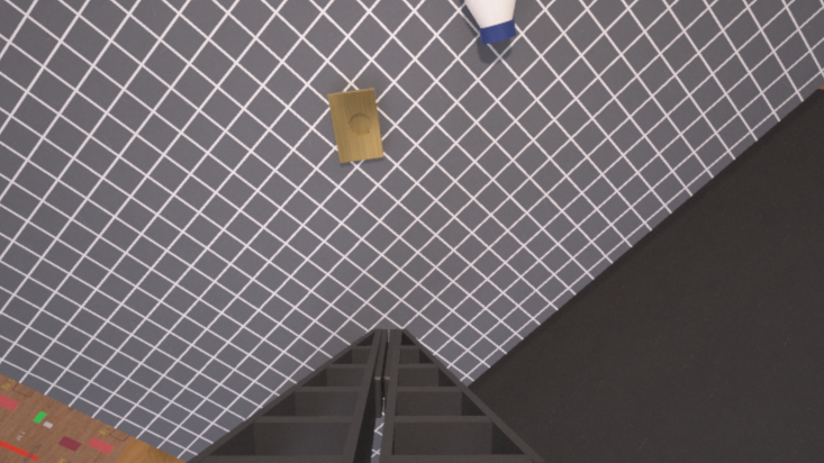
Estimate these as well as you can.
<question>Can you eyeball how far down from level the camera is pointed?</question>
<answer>65 degrees</answer>
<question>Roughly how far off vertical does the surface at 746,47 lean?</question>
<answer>90 degrees</answer>
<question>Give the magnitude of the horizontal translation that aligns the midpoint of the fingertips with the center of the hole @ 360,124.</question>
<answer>41 millimetres</answer>
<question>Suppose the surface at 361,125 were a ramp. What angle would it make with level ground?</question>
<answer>0 degrees</answer>
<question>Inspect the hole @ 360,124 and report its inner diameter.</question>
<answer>21 millimetres</answer>
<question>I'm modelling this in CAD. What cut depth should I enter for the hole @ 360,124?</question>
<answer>6 millimetres</answer>
